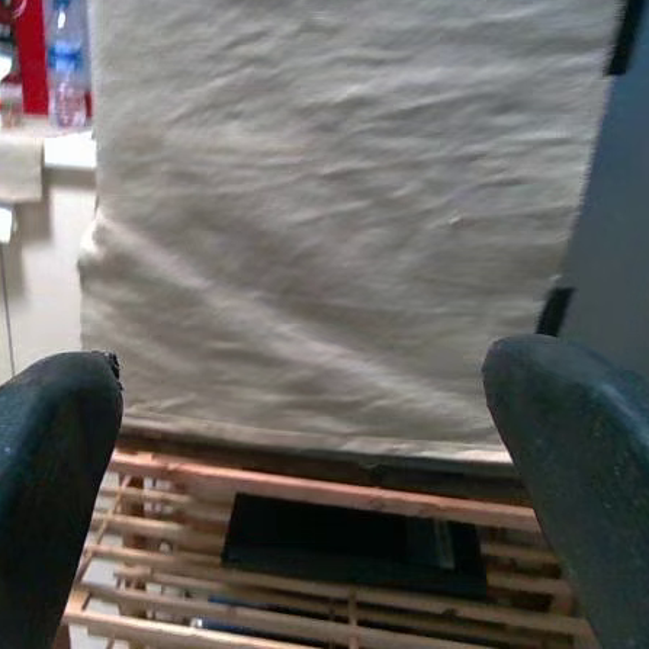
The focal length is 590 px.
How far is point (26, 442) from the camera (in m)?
0.067
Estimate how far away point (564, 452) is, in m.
0.079
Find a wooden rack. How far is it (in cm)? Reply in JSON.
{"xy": [156, 540], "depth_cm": 74.7}
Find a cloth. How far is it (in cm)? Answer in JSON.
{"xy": [346, 137], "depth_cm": 35.0}
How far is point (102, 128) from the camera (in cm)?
38.1
